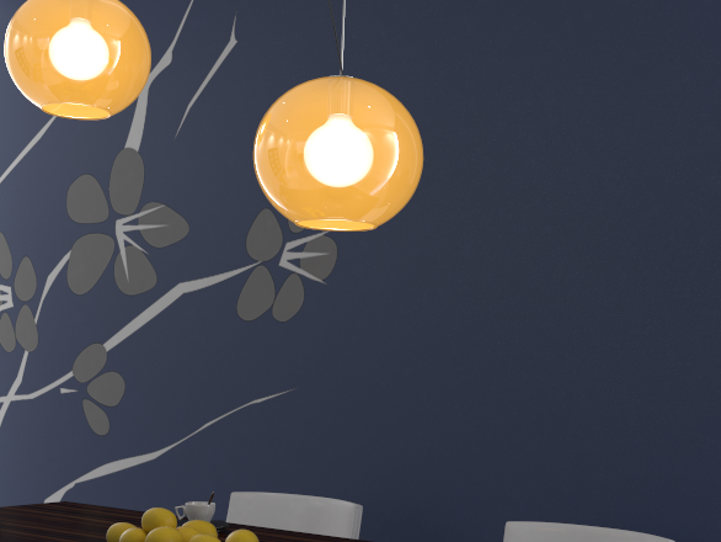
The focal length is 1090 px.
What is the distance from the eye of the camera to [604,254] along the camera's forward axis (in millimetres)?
3575

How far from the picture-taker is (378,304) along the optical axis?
4.06m

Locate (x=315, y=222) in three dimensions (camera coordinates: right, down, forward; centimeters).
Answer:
(-10, -11, 241)

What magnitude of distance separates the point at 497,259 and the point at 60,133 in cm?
238

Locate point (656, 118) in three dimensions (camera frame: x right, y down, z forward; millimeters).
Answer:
(951, -487, 3528)

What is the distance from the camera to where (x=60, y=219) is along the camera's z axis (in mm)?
5092

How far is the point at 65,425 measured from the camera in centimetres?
494

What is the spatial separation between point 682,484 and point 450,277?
1.08m

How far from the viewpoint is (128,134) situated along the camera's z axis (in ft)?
16.1

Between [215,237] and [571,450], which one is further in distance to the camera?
[215,237]

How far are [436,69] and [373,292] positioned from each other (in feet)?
2.77

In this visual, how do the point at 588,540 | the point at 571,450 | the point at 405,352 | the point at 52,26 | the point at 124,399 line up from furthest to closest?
the point at 124,399
the point at 405,352
the point at 571,450
the point at 588,540
the point at 52,26

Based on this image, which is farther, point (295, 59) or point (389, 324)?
point (295, 59)

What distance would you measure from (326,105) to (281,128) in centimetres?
10

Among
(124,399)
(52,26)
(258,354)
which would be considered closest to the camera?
(52,26)

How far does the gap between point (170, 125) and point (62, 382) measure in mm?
1277

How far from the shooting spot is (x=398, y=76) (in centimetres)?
411

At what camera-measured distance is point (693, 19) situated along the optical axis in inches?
138

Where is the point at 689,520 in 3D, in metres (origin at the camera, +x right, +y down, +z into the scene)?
(1.02, 0.77, 3.32)

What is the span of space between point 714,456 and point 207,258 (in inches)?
87.4

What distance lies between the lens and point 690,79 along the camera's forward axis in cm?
348

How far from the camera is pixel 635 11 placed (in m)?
3.61

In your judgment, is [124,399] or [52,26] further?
[124,399]
